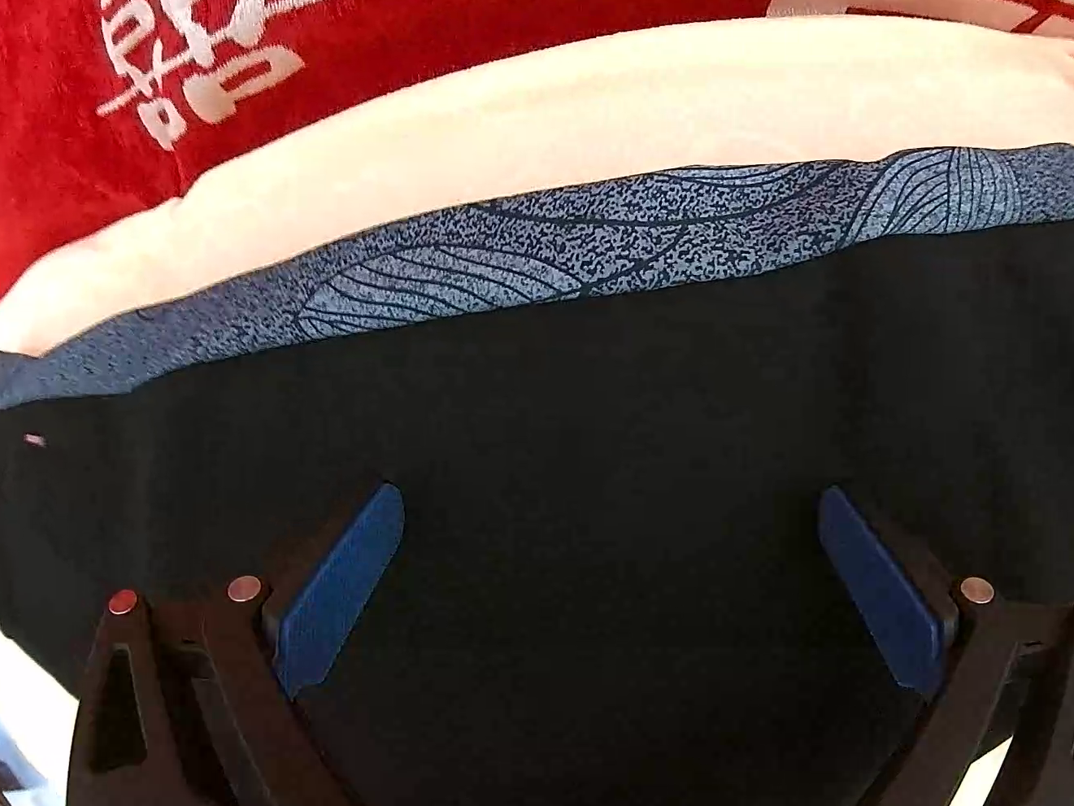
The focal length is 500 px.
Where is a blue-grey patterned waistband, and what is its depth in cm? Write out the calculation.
Position in the image: (690, 224)
Edges: (576, 187), (595, 296)
Span in pixels = √((595 − 576)² + (296 − 187)²) = 111 px
Actual span ≈ 3.2 cm
Distance = focal length × actual span ÷ span in pixels = 500 × 3.2 ÷ 111 = 14.4 cm
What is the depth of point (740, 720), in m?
0.090
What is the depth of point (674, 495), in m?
0.122
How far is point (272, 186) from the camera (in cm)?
19.1
